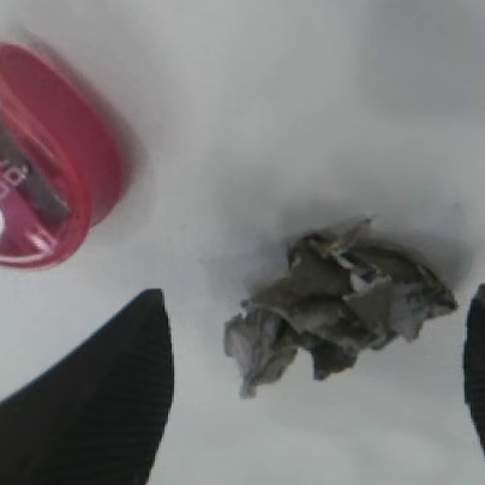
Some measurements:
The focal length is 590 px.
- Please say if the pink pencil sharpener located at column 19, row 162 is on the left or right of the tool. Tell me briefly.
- The pink pencil sharpener located at column 19, row 162 is positioned to the gripper's left.
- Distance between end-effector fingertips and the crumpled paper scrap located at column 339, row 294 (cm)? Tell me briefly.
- The crumpled paper scrap located at column 339, row 294 sits 0.5 cm from the gripper's fingertips.
